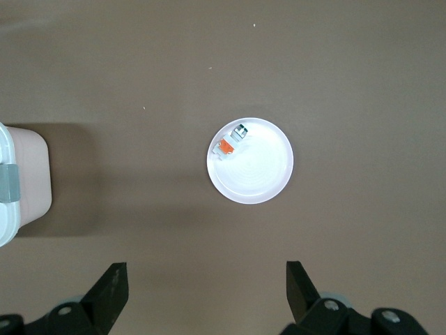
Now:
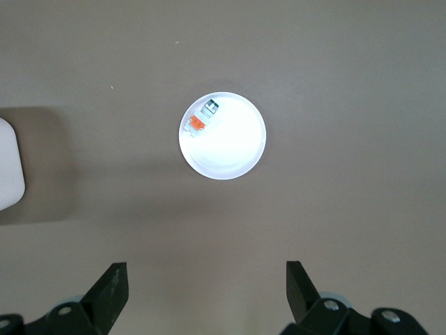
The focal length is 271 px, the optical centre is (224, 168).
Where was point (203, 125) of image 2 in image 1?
[231, 149]
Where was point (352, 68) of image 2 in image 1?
[380, 99]
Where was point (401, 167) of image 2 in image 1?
[428, 200]
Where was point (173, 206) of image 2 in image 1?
[196, 228]
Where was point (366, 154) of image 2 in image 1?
[392, 185]
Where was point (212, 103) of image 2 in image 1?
[241, 128]
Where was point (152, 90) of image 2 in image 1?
[183, 112]
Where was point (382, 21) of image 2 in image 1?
[411, 56]
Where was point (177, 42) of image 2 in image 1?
[210, 68]
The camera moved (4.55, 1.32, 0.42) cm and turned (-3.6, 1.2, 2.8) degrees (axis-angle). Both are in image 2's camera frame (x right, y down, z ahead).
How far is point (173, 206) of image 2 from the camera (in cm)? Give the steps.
Same point in image 1: (196, 228)
Lens distortion: small
Corrected for the turn = (196, 228) rotated by (3.6, -1.2, -2.8) degrees = (193, 212)
Disparity in x = 193 - 173 = 20 px
Pixels from centre = 193 - 224 = -31 px
Depth = (focal length * move right - pixels from centre * move ahead) / disparity = (271 * 4.55 - (-31) * 0.42) / 20 = (1233.05 - (-13.02)) / 20 = 1246.07 / 20 = 62.3 cm
